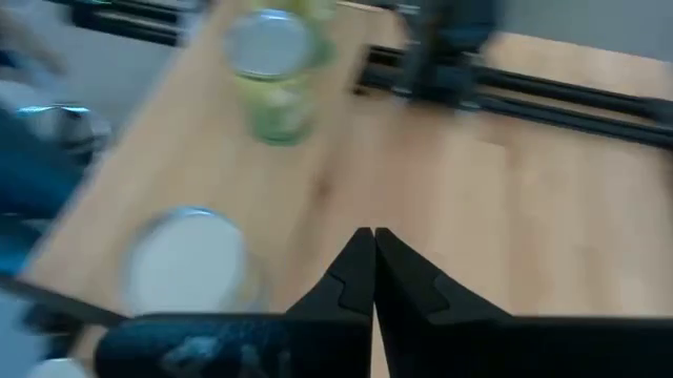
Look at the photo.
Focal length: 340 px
<question>Find the depth of the point at <660, 149>. Report lengths in inches.</question>
<answer>20.2 in</answer>
<question>What is the depth value of the point at <556, 165> (inches)?</question>
<answer>19.5 in</answer>
<question>Give me the depth of the point at <339, 275>. Report lengths in inches.</question>
<answer>2.8 in</answer>
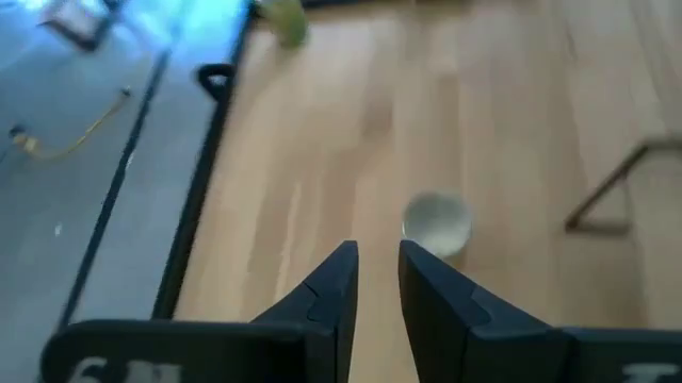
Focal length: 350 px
<question>Find the depth of the point at <505, 310>. Report lengths in inches.</question>
<answer>2.5 in</answer>
<question>What is the depth value of the point at <27, 364> (inches)?</question>
<answer>57.2 in</answer>
<question>Give me the depth of the point at <228, 152>. Report lengths in inches.</question>
<answer>22.4 in</answer>
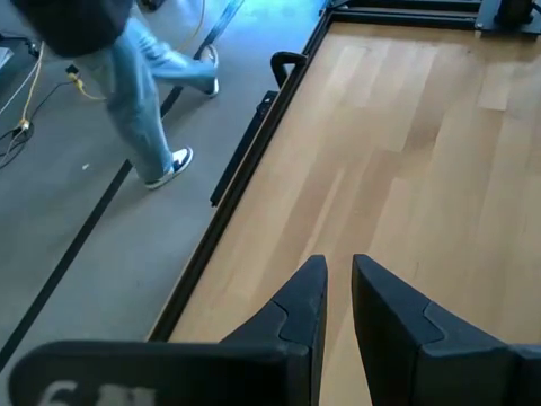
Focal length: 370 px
<question>Find the depth of the point at <117, 203>. Report lengths in inches.</question>
<answer>74.6 in</answer>
<question>What is the depth value of the point at <461, 69> (inches)?</question>
<answer>25.6 in</answer>
<question>Give me the depth of the point at <179, 129>. Report lengths in inches.</question>
<answer>80.9 in</answer>
